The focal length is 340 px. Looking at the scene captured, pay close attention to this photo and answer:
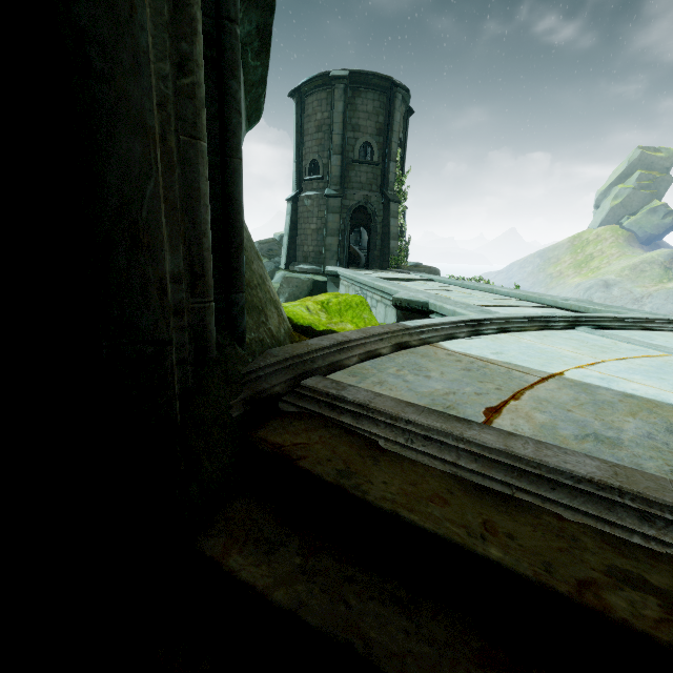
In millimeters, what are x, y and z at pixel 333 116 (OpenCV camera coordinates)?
(-136, -11416, 17438)

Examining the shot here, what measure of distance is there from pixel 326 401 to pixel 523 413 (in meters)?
1.35

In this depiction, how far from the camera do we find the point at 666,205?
179 ft

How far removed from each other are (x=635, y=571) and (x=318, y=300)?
22.0 feet

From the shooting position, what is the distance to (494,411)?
2.30m

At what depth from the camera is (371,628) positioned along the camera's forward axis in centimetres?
120

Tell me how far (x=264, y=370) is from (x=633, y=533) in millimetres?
2155

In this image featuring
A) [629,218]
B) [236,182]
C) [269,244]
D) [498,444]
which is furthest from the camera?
[629,218]

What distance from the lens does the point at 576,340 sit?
4.52 m

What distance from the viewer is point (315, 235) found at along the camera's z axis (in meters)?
19.4

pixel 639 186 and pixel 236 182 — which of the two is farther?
pixel 639 186

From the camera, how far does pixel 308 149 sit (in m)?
19.1

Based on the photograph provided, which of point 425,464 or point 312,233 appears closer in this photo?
point 425,464

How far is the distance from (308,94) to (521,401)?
70.0ft

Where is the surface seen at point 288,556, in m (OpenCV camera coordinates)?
(-0.21, 0.96, 1.46)

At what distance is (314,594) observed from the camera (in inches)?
51.4

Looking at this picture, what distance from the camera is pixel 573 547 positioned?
1.37m

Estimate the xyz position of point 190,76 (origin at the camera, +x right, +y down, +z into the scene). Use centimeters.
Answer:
(-73, -130, 168)

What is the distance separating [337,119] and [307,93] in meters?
2.91

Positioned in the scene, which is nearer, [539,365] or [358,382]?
[358,382]

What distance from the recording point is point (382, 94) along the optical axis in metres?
17.8

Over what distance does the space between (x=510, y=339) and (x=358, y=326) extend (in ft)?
10.3

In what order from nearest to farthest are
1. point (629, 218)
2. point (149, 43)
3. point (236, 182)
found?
point (149, 43) < point (236, 182) < point (629, 218)
